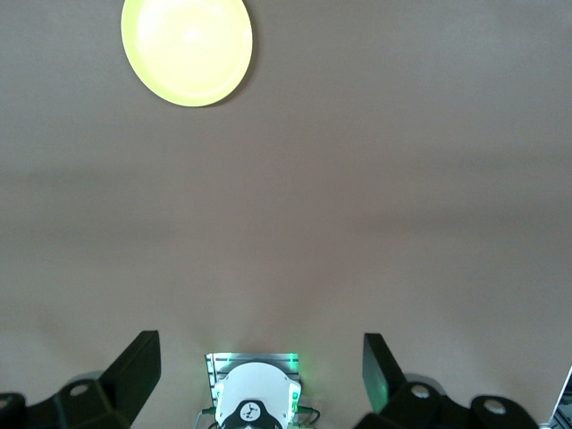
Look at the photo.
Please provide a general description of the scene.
The photo shows a plain, greyish surface viewed from a gripper-mounted camera, with a round yellow-green item near the top. Two black gripper fingers extend into view from the bottom edge. Between them is a white and black device lit with a green glow.
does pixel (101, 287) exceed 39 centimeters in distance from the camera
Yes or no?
Yes.
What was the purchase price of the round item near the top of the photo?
The photo cannot show its price.
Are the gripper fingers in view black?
Yes, the gripper fingers are black.
